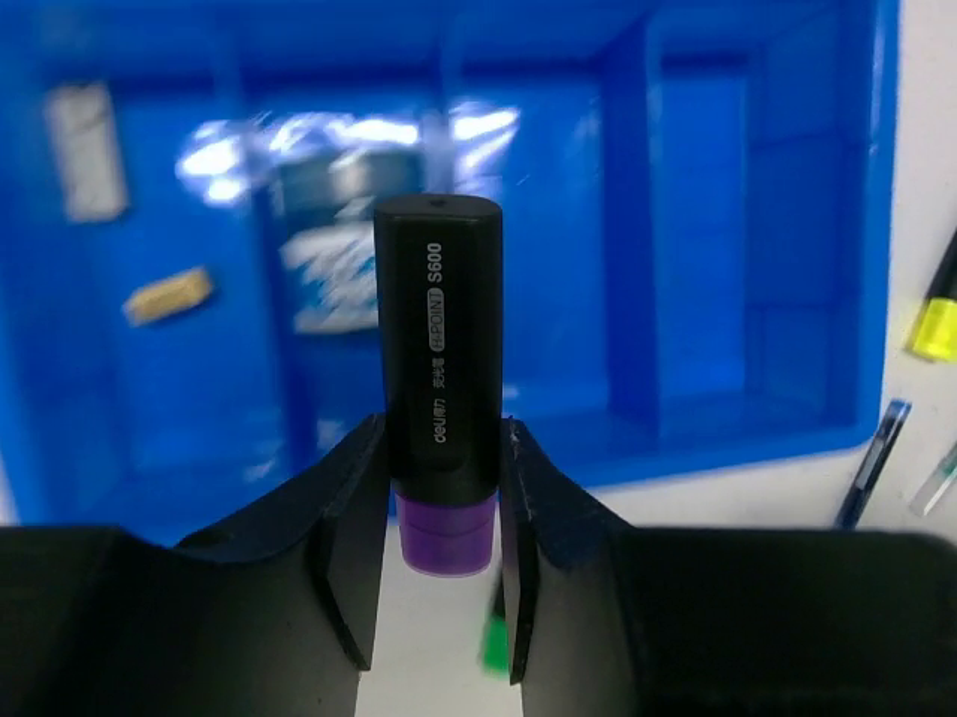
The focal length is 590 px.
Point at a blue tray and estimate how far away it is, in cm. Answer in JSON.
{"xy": [696, 171], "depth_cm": 30.3}
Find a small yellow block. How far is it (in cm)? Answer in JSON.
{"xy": [174, 295], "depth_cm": 25.2}
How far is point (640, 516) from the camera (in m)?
0.338
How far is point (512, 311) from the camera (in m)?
0.299
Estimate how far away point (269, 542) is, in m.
0.071
